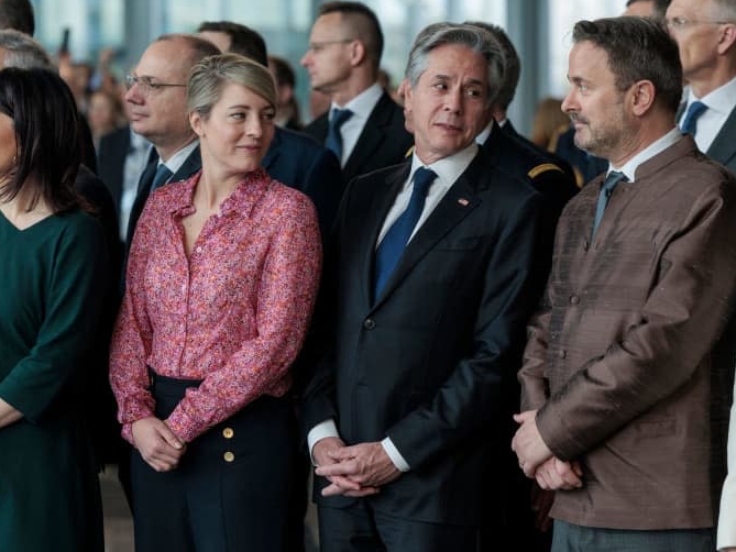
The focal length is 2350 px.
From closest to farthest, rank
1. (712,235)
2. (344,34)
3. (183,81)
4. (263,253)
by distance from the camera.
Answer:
1. (712,235)
2. (263,253)
3. (183,81)
4. (344,34)

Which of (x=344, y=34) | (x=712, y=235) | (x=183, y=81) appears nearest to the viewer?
(x=712, y=235)

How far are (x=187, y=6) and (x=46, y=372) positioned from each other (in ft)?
58.9

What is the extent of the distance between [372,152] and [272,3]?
15103mm

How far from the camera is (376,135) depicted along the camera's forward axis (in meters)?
8.80

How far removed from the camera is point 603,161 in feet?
27.2

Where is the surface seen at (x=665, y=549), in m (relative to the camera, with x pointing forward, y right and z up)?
(4.91, 0.62, -0.57)

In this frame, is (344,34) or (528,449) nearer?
(528,449)

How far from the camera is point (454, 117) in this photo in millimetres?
5838

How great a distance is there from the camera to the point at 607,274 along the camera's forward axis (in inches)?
201

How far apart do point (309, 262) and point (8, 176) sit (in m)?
0.83

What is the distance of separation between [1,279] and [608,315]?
1.62m

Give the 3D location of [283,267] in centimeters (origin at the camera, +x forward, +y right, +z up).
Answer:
(576, -21, 2)

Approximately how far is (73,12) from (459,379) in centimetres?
1774

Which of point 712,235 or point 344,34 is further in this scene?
point 344,34

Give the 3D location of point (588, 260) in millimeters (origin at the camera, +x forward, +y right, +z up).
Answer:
(5227, 489, 35)

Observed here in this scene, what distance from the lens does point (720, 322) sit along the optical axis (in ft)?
16.3

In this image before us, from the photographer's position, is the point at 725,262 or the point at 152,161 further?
the point at 152,161

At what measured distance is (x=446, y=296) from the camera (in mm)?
5616

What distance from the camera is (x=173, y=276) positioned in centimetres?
588

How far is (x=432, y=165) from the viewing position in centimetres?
593

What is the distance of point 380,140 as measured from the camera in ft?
28.8

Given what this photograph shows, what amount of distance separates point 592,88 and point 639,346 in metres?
0.75
